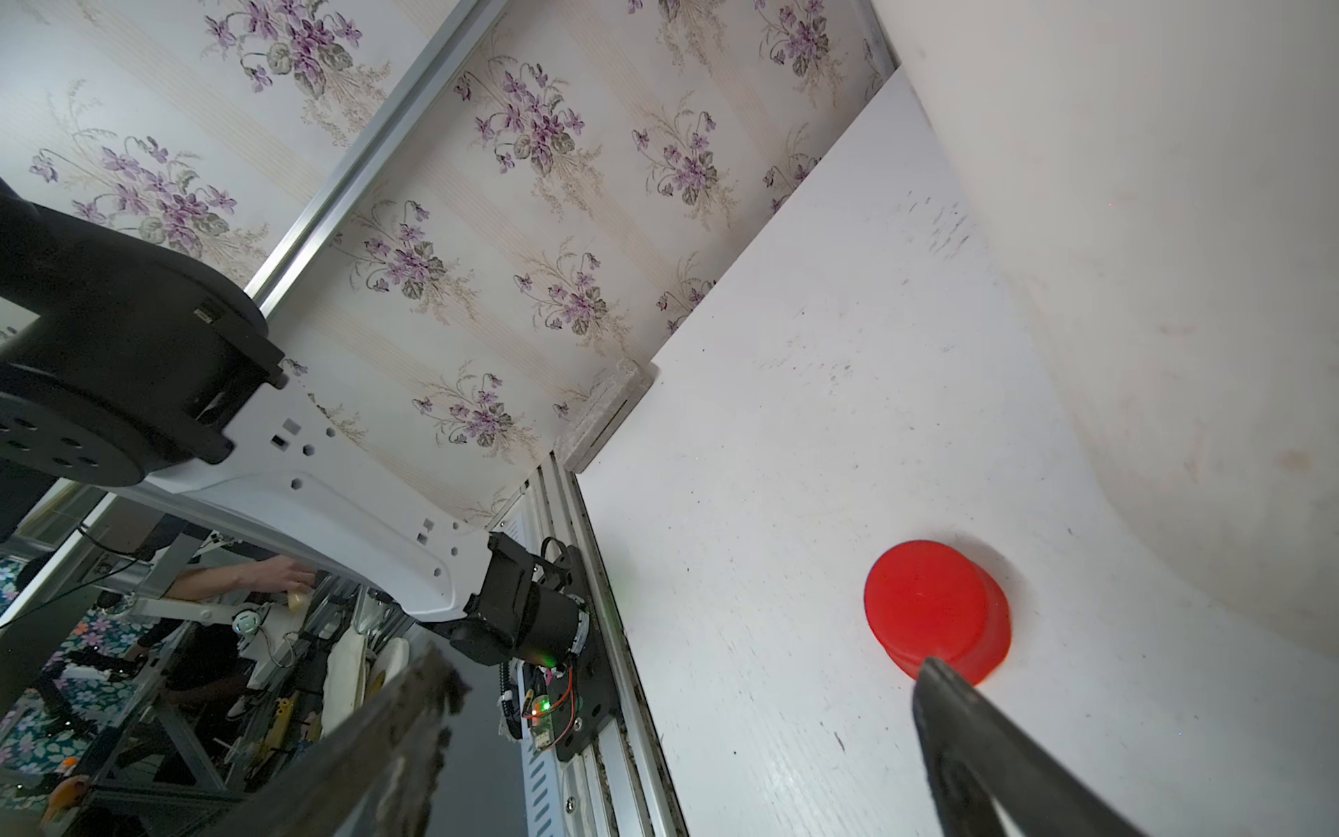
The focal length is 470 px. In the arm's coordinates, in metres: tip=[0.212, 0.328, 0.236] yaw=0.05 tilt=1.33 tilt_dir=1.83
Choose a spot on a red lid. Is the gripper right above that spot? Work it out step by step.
Red lid: pixel (936, 605)
Spot straight below the gripper: (992, 822)
Error right in the picture ≈ 0.016 m, after correcting for the viewing angle (in raw pixels, the point is left of the landing spot)
Error up in the picture ≈ 0.082 m
Picture right, in the arm's axes = (cos(yaw), sin(yaw)) = (cos(0.05), sin(0.05)) = (0.999, 0.050)
Picture up, in the arm's axes = (-sin(yaw), cos(yaw)) = (-0.050, 0.999)
Move = error right · picture right + error up · picture up = 0.016 · (0.999, 0.050) + 0.082 · (-0.050, 0.999) = (0.012, 0.083) m
New position = tip + move = (0.212, 0.328) + (0.012, 0.083) = (0.224, 0.411) m
Distance to move = √(0.012² + 0.083²) = 0.084 m
Lined up (within 0.02 m)? 0.084 ≥ 0.02, so no
